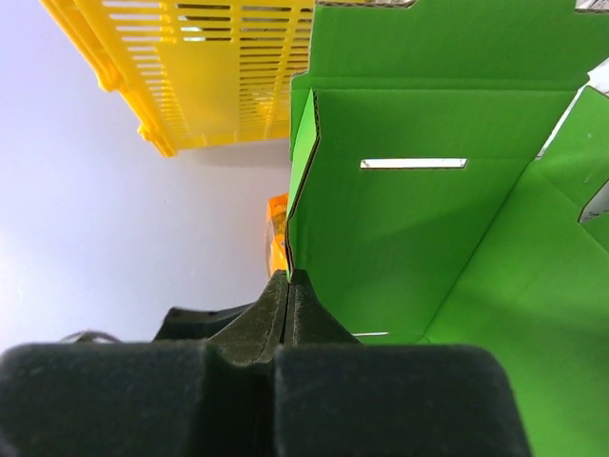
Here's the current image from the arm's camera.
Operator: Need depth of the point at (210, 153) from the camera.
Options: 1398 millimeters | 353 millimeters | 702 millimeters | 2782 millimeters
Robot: 702 millimeters
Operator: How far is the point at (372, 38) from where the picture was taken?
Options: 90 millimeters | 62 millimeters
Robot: 90 millimeters
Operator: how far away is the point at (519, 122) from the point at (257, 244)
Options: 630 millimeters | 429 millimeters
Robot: 630 millimeters
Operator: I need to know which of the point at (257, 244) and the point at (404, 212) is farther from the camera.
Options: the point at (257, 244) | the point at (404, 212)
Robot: the point at (257, 244)
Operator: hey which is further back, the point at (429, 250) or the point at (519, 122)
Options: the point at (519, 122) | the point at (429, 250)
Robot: the point at (429, 250)
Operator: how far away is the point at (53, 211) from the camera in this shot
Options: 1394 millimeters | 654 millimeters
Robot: 654 millimeters
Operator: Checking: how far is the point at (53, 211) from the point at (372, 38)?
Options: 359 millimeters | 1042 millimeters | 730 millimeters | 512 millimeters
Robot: 730 millimeters
